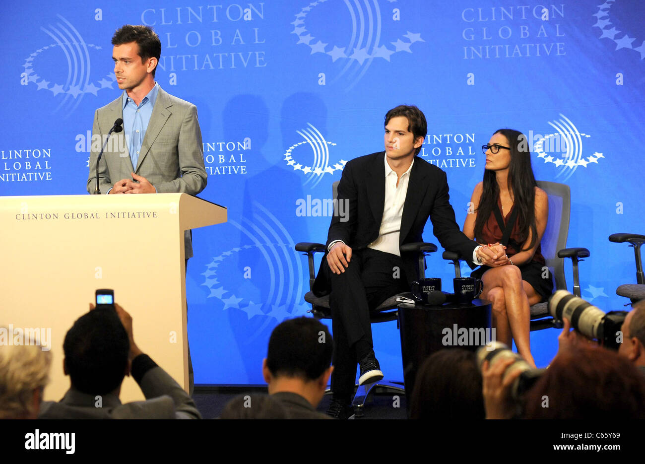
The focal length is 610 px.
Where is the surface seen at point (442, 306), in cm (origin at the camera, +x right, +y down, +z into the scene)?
(56, 35, 281)

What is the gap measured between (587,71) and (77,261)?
335 cm

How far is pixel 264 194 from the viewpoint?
4.31 metres

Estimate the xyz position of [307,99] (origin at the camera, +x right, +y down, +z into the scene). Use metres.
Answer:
(-0.11, -0.93, 4.25)

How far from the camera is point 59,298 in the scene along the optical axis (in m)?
2.18

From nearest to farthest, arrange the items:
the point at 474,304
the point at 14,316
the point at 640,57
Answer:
the point at 14,316 → the point at 474,304 → the point at 640,57

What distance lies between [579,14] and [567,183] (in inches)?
43.3

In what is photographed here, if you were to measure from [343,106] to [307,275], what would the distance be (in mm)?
1207

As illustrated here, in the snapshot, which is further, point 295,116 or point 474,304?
point 295,116

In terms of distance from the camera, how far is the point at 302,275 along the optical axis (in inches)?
169

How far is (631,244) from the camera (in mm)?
3219

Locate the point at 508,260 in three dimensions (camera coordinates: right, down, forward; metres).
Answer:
(0.96, 0.15, 3.11)

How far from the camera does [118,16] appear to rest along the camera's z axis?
4.45 m

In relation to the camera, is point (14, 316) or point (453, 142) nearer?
point (14, 316)

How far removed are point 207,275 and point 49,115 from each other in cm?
173

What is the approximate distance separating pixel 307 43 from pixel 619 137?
217cm

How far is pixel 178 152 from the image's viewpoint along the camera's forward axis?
3.06 m

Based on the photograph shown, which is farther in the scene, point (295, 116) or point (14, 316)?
point (295, 116)

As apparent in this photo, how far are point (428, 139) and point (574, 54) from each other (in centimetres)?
107

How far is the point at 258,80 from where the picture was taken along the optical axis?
14.1 ft

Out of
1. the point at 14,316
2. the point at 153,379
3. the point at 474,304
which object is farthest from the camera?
the point at 474,304

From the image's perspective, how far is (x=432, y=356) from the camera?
1281mm

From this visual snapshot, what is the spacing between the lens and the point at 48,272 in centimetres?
220
